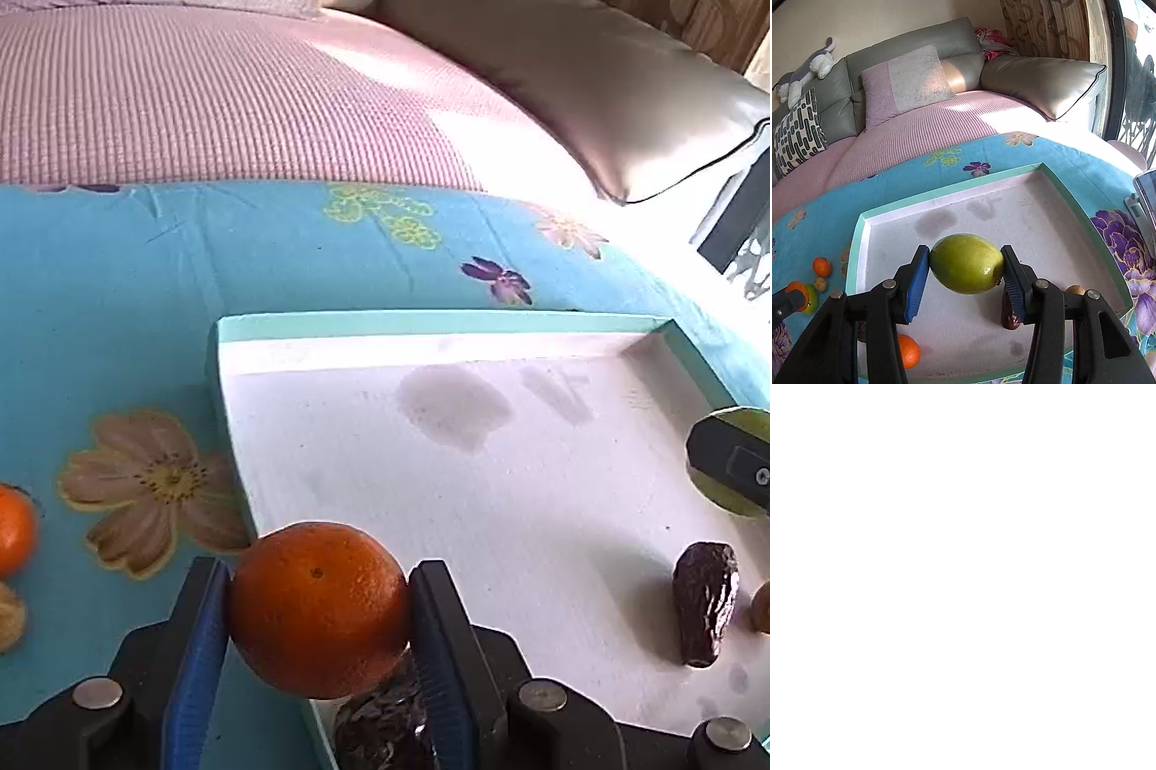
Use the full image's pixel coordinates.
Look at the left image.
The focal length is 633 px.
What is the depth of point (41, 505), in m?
0.210
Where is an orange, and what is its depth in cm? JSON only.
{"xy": [317, 604], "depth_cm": 10.9}
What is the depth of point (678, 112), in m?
0.548
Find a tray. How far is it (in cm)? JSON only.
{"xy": [507, 325], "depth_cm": 30.5}
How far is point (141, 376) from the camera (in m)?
0.260
